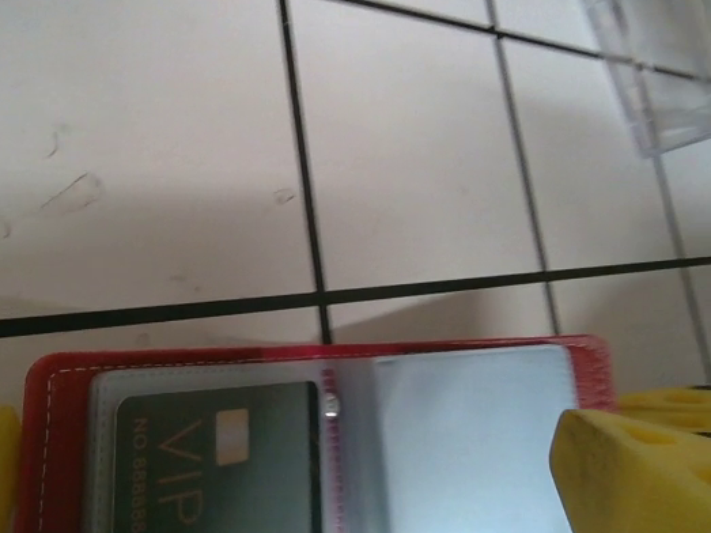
The separation between the fingertips and the red cover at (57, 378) measures 1.8 in.
In the gripper's camera frame, the direction toward the dark credit card is down.
With respect to the fingers, the dark credit card is located on the left.
Depth-wise, along the approach, the dark credit card lies in front of the fingers by 0.2 in.
